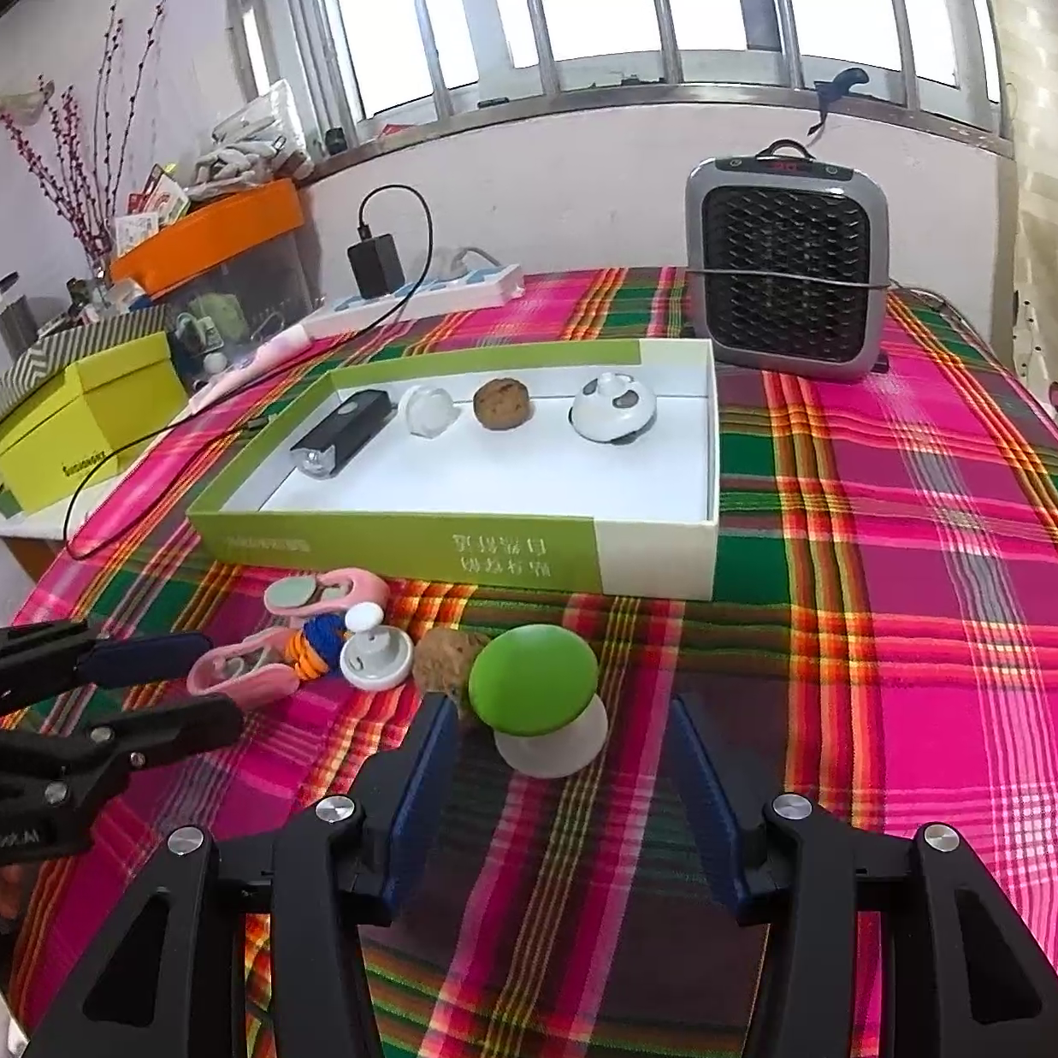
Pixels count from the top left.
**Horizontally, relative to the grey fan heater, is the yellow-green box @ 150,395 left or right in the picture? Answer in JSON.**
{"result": "left"}

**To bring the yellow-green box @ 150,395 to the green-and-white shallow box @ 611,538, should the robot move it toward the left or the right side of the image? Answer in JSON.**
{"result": "right"}

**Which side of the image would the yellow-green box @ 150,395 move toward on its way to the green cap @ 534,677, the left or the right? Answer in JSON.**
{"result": "right"}

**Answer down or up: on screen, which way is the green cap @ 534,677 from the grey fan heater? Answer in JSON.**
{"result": "down"}

